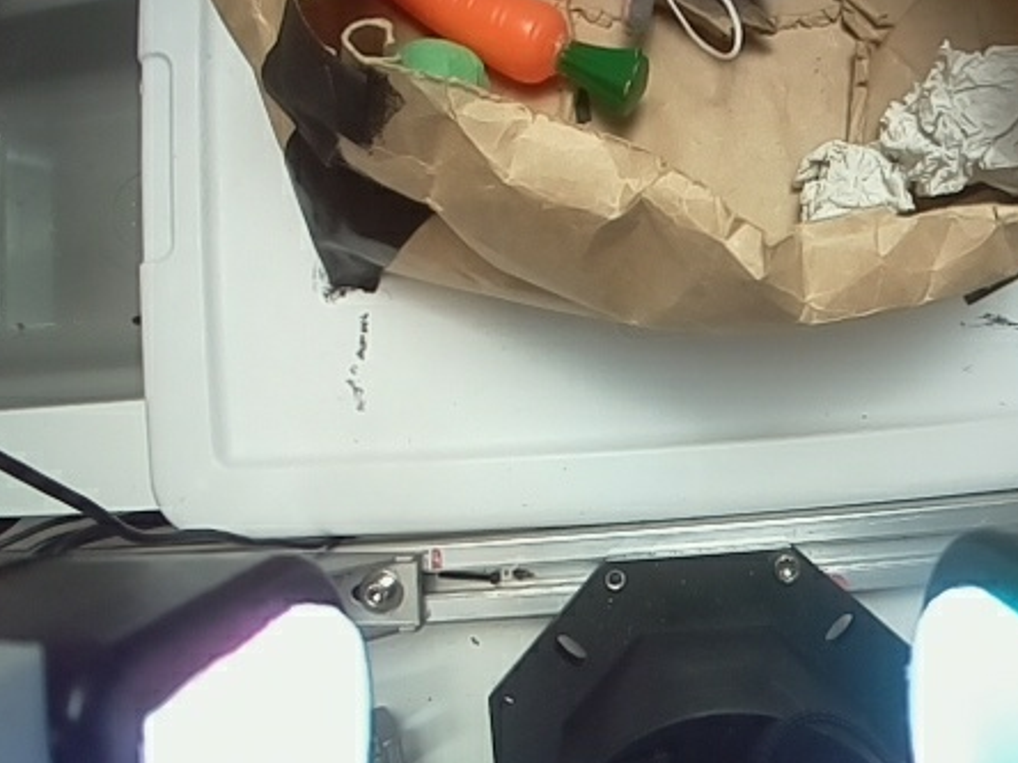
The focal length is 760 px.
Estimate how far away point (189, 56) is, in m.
0.290
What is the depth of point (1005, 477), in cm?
28.4
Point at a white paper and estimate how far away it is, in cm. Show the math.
Position in the image: (849, 182)
Edge pixels: (796, 184), (901, 173)
Apparent span = √((901 − 796)² + (184 − 173)²) = 106 px
Real span ≈ 3.8 cm
Depth = focal length × real span ÷ apparent span = 760 × 3.8 ÷ 106 = 27.2 cm
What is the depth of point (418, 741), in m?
0.277
